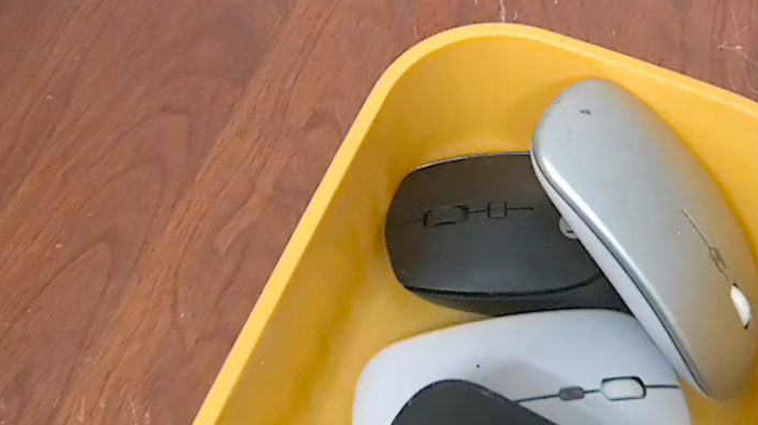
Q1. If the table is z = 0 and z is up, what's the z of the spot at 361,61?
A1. 0.0 centimetres

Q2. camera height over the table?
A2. 26.7 centimetres

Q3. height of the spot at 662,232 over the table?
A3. 5.7 centimetres

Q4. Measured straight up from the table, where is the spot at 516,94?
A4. 4.2 centimetres

